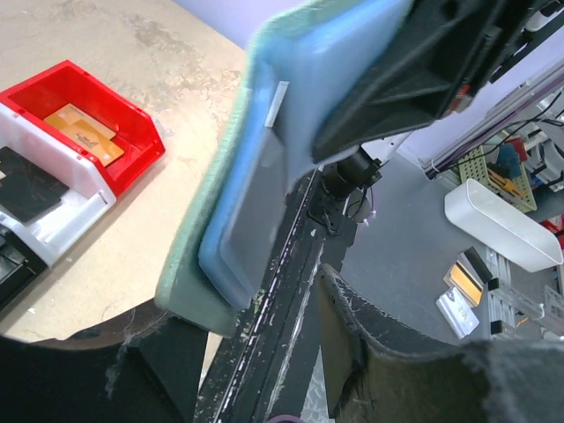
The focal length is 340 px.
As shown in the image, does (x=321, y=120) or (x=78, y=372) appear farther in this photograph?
(x=321, y=120)

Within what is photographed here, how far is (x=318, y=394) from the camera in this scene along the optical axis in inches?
20.13

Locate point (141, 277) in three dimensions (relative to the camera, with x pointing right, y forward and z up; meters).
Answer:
(-0.203, 0.478, -0.088)

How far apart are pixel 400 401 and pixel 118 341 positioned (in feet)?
0.175

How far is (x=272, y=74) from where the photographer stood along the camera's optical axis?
9.6 centimetres

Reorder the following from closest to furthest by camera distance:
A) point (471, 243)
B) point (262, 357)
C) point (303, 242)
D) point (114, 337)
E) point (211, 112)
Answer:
1. point (114, 337)
2. point (262, 357)
3. point (303, 242)
4. point (211, 112)
5. point (471, 243)

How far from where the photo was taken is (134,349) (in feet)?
0.219

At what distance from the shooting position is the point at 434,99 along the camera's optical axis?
17.9 centimetres

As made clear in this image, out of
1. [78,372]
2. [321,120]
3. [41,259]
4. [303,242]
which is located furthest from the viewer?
[303,242]

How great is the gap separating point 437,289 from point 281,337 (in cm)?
39.4

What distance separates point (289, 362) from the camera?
1.685 ft

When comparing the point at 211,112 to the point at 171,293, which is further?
the point at 211,112

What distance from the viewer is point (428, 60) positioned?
165 mm

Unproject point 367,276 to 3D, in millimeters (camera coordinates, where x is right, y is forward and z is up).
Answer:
(158, 663, -119)

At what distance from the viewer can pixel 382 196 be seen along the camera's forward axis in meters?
0.799

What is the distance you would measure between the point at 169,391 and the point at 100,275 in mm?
427

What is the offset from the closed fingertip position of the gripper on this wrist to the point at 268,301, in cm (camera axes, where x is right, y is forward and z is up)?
(-2.1, 40.2, -11.5)

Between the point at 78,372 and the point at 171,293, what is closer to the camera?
the point at 78,372

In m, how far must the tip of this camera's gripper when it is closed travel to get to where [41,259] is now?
0.375

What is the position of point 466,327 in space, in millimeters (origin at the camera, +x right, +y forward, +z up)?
(371, 699, -232)

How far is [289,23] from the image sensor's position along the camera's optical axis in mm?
97

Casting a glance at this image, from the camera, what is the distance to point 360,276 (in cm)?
65.5

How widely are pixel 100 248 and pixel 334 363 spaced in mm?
454

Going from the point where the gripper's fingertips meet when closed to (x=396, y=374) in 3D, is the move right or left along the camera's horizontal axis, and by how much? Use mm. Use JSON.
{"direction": "right", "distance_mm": 25}

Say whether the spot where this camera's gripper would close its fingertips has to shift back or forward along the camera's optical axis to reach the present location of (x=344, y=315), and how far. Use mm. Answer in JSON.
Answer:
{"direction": "back", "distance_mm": 57}

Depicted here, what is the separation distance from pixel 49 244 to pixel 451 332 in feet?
2.348

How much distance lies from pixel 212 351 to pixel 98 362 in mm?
462
